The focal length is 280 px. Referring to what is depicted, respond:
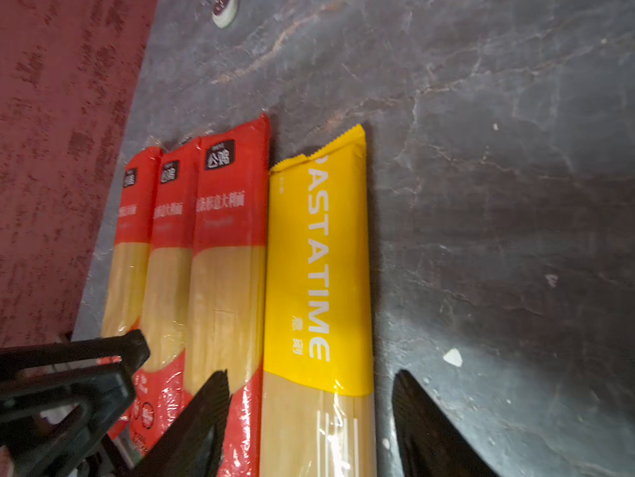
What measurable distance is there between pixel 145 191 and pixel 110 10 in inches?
13.76

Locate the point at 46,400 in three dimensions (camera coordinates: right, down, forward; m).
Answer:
(-0.090, 0.050, 0.089)

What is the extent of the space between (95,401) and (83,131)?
1.645ft

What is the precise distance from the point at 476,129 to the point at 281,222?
135mm

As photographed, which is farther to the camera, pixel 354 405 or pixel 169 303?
pixel 169 303

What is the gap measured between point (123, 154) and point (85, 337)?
0.868ft

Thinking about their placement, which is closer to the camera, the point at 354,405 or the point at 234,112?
the point at 354,405

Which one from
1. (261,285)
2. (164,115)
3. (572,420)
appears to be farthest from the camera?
(164,115)

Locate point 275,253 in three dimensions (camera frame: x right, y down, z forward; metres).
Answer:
(-0.032, 0.010, 0.208)

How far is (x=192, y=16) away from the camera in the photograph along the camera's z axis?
0.356m

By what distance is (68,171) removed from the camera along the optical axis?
0.428m

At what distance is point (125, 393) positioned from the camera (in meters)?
0.102

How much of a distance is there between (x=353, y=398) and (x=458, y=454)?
0.098 meters

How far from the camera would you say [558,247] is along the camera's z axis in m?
0.138

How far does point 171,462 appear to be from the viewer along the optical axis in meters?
0.060

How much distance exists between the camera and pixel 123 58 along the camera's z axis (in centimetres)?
45.4

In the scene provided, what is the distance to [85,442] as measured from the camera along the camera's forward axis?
0.314 feet

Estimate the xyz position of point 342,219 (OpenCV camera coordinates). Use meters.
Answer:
(0.015, -0.012, 0.174)

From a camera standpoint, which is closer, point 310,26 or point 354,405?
point 354,405

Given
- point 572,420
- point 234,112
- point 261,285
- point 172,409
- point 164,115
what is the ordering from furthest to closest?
point 164,115, point 234,112, point 172,409, point 261,285, point 572,420

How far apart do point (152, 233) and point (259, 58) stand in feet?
0.667

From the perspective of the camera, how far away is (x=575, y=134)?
140mm

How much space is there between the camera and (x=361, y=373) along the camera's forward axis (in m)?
0.158
